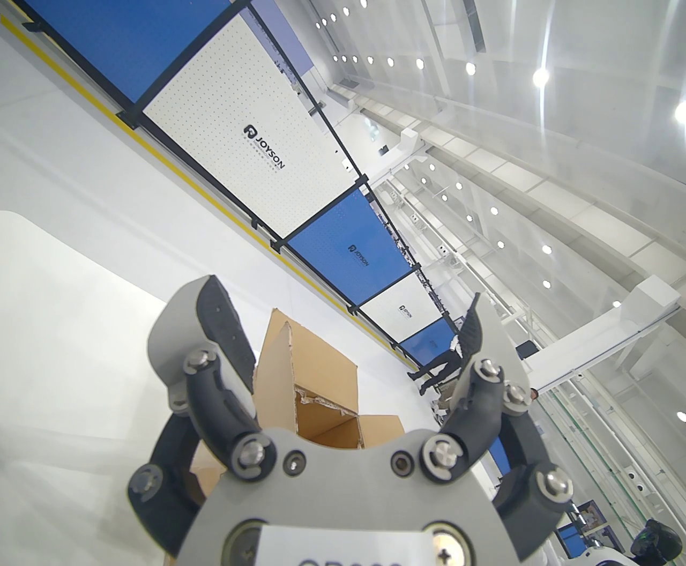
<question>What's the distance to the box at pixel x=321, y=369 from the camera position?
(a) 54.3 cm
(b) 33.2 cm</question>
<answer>a</answer>
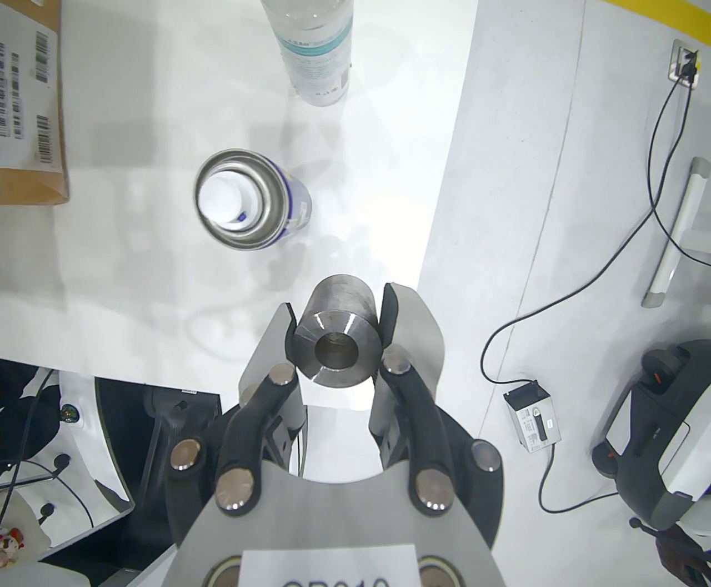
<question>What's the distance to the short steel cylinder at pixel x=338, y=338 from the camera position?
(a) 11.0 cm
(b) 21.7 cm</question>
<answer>a</answer>
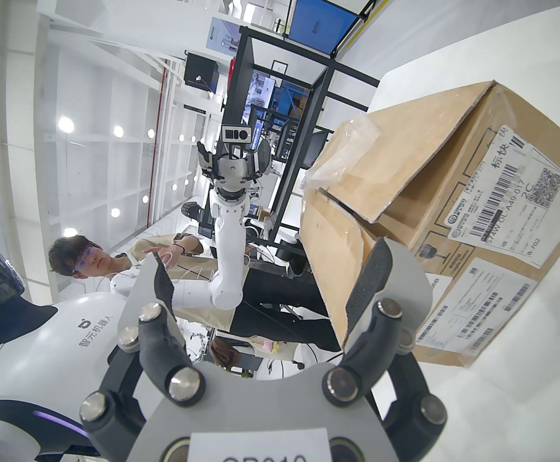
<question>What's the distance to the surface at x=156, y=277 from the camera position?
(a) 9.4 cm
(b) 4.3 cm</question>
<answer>a</answer>
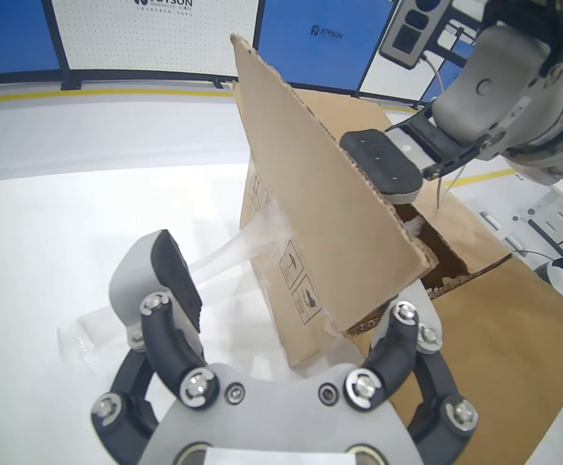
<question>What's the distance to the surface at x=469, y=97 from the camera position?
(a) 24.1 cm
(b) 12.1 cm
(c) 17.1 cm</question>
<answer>b</answer>
